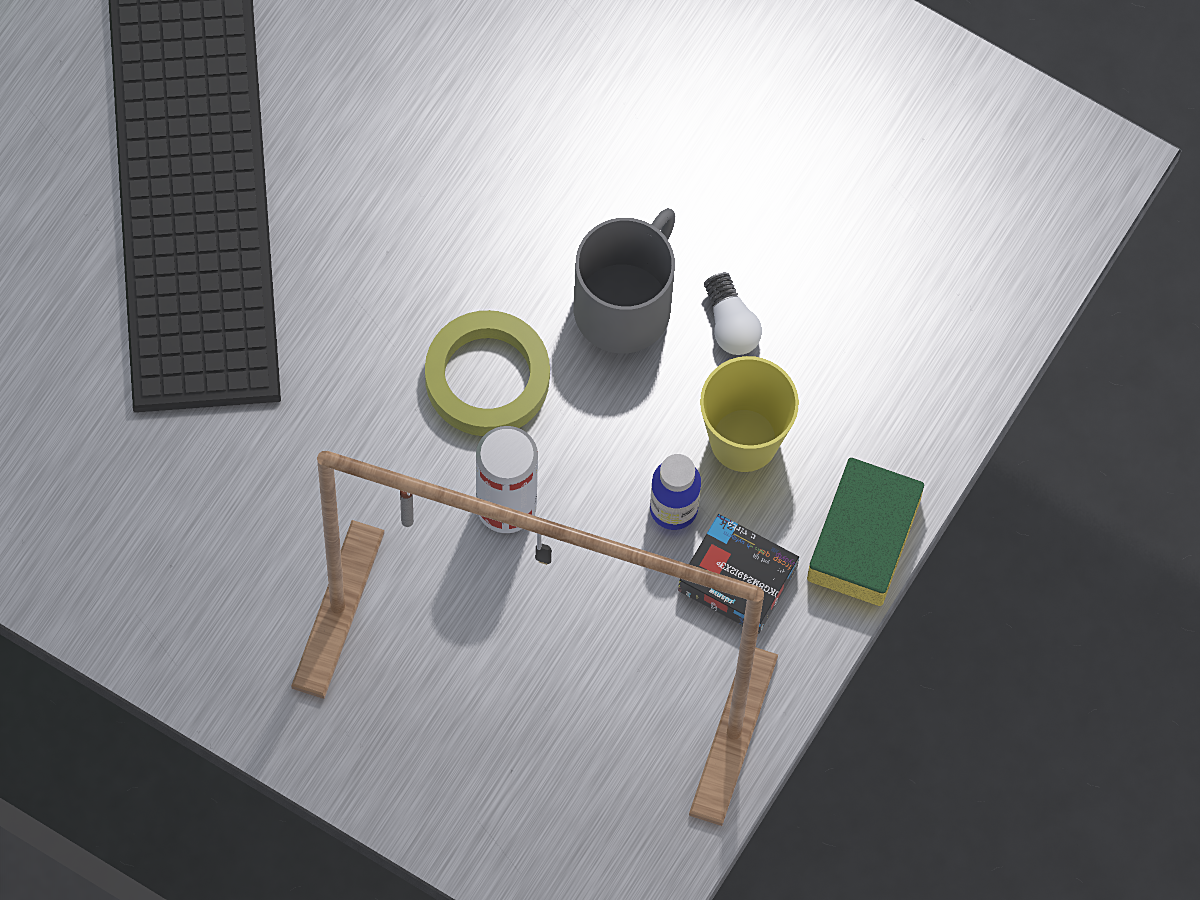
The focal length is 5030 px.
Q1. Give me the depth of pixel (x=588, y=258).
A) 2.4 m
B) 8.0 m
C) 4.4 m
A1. C)

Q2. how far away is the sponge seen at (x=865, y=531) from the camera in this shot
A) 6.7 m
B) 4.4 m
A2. B)

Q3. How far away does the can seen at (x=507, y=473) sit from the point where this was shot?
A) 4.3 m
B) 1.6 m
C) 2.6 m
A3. A)

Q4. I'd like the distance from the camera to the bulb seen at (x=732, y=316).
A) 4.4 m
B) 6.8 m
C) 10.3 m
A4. A)

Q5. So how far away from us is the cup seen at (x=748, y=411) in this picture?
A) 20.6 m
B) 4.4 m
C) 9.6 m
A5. B)

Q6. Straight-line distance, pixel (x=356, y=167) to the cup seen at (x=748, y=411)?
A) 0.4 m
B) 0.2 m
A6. A)

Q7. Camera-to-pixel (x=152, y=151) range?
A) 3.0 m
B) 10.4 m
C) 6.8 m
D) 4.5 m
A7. D)

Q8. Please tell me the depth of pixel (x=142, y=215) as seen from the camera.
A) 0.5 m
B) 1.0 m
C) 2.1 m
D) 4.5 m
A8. D)

